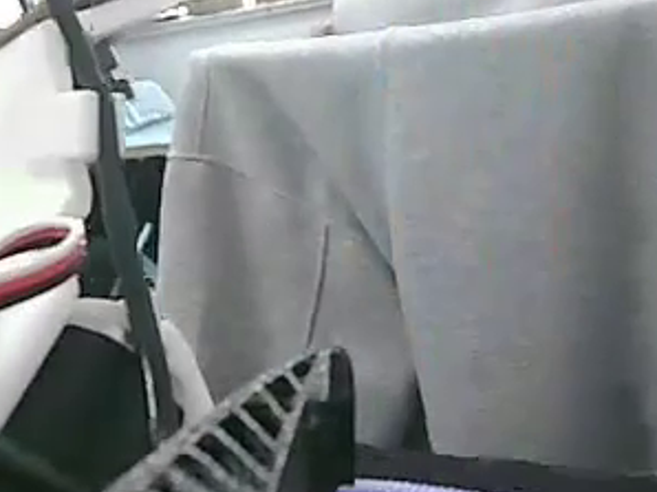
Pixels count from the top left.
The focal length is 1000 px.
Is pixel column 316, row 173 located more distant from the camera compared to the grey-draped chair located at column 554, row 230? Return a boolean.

True

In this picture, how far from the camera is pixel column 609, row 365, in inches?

Somewhere near 23.6 inches.

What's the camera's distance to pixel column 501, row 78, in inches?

Its depth is about 22.2 inches.

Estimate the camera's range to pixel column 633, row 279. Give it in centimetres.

Roughly 57.9 centimetres from the viewpoint.

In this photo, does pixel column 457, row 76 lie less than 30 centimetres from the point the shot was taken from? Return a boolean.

False

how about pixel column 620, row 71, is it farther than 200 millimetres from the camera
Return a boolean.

True

